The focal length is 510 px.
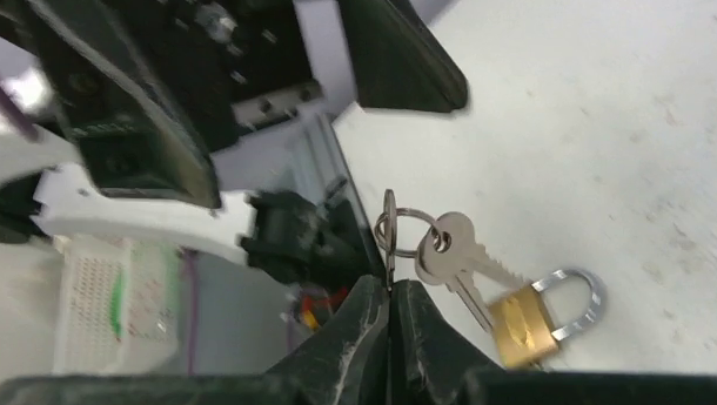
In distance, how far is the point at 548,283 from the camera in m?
0.433

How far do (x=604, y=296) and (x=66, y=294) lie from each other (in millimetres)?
948

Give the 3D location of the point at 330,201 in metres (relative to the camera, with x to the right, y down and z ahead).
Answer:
(-0.036, -0.001, 0.697)

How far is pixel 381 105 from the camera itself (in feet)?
0.730

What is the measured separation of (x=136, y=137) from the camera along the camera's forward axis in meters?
0.184

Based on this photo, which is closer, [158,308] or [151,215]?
[151,215]

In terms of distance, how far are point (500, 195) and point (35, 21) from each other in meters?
0.423

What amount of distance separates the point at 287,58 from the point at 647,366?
329mm

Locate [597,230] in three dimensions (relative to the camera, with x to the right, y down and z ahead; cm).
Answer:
(20.6, 2.4, 42.3)

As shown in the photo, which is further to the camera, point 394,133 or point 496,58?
point 394,133

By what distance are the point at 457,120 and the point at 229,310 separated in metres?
0.445

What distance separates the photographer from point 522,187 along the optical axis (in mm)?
497

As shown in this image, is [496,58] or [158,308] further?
[158,308]

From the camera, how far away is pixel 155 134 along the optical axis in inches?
6.53

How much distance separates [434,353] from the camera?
0.280 feet

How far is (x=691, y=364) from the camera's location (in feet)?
1.099

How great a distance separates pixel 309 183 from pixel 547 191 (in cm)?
38.2

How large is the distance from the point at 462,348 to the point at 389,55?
14.4 cm

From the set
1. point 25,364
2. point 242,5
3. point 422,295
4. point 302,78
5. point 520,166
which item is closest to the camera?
point 422,295

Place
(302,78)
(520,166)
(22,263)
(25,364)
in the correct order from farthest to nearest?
(22,263) → (25,364) → (520,166) → (302,78)

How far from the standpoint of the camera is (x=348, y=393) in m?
0.068

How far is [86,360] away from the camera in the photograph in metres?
0.912

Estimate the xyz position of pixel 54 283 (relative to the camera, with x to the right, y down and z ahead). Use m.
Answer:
(-1.474, 0.397, 2.577)
